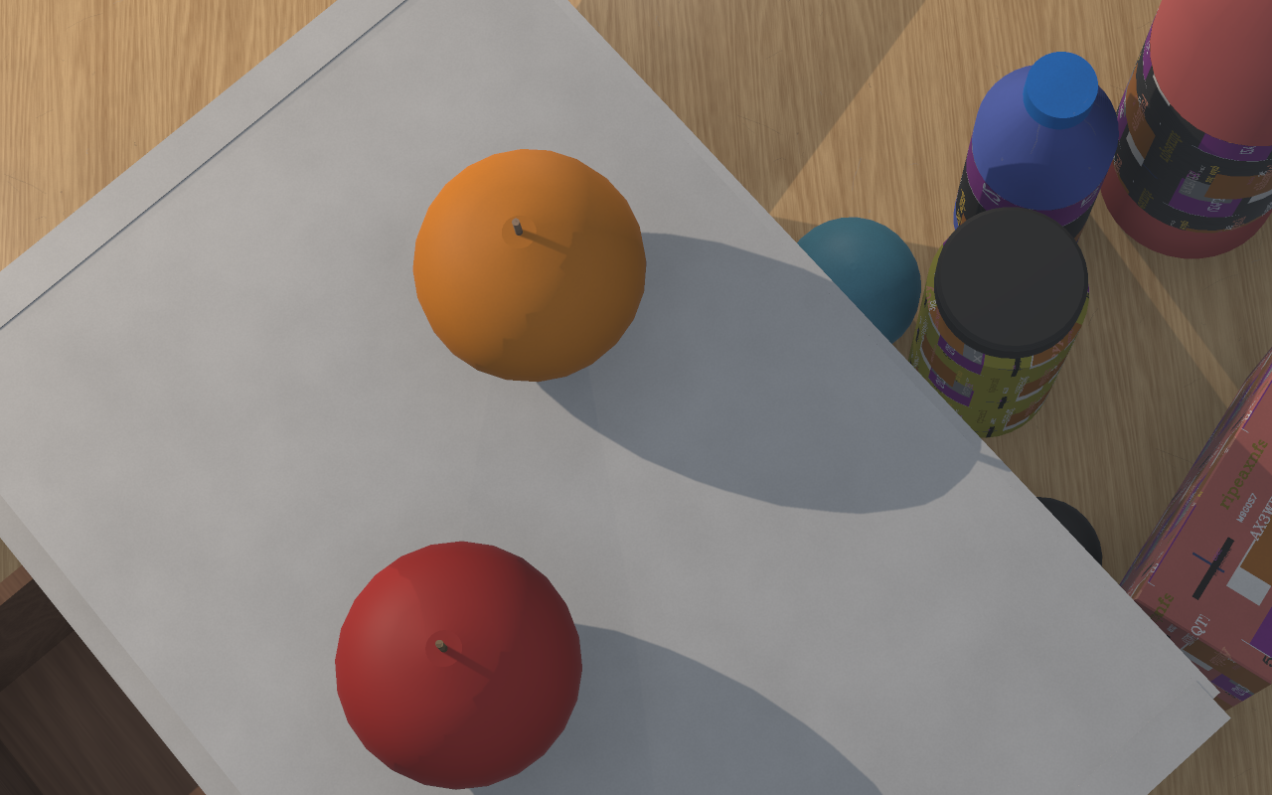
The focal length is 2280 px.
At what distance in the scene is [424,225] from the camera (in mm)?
767

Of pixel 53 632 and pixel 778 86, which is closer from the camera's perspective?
pixel 53 632

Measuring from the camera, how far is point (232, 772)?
779 millimetres

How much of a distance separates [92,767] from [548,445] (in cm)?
37.4

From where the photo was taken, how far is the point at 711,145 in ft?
3.743

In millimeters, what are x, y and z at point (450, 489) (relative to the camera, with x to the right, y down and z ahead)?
(-65, 32, 800)

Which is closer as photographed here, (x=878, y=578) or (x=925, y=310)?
(x=878, y=578)

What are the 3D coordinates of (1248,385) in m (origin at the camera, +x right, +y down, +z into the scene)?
(0.278, -0.006, 1.033)

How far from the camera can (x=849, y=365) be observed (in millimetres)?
803

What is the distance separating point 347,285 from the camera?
0.821 metres

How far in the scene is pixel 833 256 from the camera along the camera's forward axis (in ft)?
3.461

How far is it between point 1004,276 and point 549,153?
265 mm

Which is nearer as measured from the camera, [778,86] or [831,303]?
[831,303]

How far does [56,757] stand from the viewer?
3.483 ft

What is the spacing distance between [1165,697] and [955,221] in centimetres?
39.5

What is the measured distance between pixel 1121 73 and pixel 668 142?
39.4 cm

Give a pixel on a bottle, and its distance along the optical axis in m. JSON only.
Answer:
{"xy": [1040, 143], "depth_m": 0.977}

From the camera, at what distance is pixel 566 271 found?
74.5 centimetres
